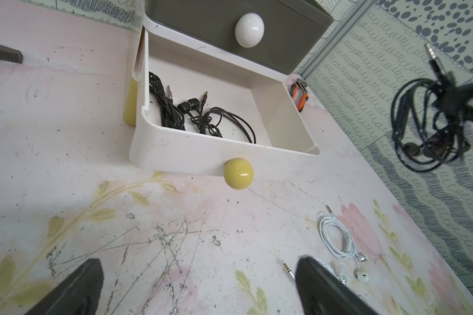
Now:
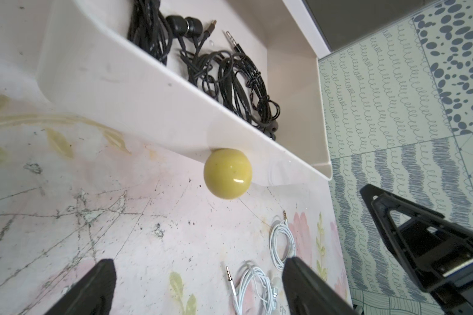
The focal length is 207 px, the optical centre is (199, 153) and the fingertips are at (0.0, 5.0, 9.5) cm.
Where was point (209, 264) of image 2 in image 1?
[266, 261]
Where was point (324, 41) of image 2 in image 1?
[279, 72]
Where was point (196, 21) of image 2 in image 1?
[194, 99]
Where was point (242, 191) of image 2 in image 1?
[249, 181]
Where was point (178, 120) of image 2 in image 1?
[199, 152]
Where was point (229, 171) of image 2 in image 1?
[236, 170]
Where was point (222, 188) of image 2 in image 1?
[236, 183]
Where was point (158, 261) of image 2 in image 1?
[223, 263]
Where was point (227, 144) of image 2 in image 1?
[232, 156]
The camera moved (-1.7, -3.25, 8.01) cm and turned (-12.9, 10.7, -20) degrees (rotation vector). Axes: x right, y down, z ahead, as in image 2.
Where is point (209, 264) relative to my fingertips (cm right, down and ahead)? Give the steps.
Match in image 1: (266, 261)
Lens distortion: small
Without the rotation = (266, 261) rotated by (12.9, -10.7, 20) degrees = (194, 214)
Shift in y = 214 - 264 = -50 px
Pixels from centre = 214 - 153 = 61 px
Depth = (focal length * move down - pixels from centre * move ahead) / shift = (207 * (-3.25) - 61 * 8.01) / (-50) = (-672.75 - 488.61) / (-50) = -1161.36 / (-50) = 23.2 cm
Right of the camera ≈ 1.1 cm
Down from the camera ≈ 11.7 cm
Offset = (right, down, depth) - fingertips = (1.1, 11.7, 23.2) - (0.0, 5.0, 9.5) = (1.1, 6.7, 13.7) cm
Between the fingers? no
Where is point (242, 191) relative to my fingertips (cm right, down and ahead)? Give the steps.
Match in image 1: (249, 181)
Lens distortion: small
Without the rotation = (249, 181) rotated by (12.9, -10.7, 20) degrees = (206, 143)
Shift in y = 143 - 191 = -48 px
Pixels from centre = 143 - 153 = -10 px
Depth = (focal length * move down - pixels from centre * move ahead) / shift = (207 * (-3.25) - (-10) * 8.01) / (-48) = (-672.75 - (-80.1)) / (-48) = -592.65 / (-48) = 12.3 cm
Right of the camera ≈ 2.6 cm
Down from the camera ≈ 2.1 cm
Offset = (right, down, depth) - fingertips = (2.6, 2.1, 12.3) - (0.0, 5.0, 9.5) = (2.6, -2.9, 2.8) cm
Between the fingers? no
